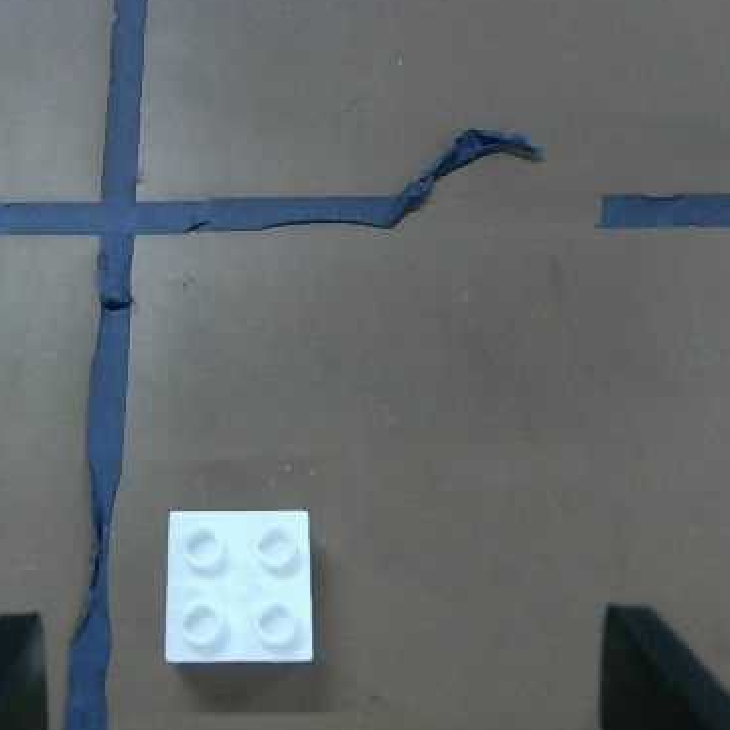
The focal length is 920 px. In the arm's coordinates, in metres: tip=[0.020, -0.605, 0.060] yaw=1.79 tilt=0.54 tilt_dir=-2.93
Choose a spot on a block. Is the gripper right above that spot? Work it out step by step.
Block: pixel (239, 567)
Where the gripper would land: (308, 649)
Offset right in the picture: about -0.015 m
Offset up in the picture: about 0.018 m
Picture right, in the arm's axes = (cos(yaw), sin(yaw)) = (cos(1.79), sin(1.79)) = (-0.217, 0.976)
Picture up, in the arm's axes = (-sin(yaw), cos(yaw)) = (-0.976, -0.217)
Move = offset right * picture right + offset up * picture up = -0.015 * (-0.217, 0.976) + 0.018 * (-0.976, -0.217) = (-0.014, -0.019) m
Target = tip + move = (0.020, -0.605) + (-0.014, -0.019) = (0.006, -0.624) m
Distance to move = sqrt((-0.014)^2 + (-0.019)^2) = 0.024 m
Lined up (within 0.02 m)? 0.024 >= 0.02, so no
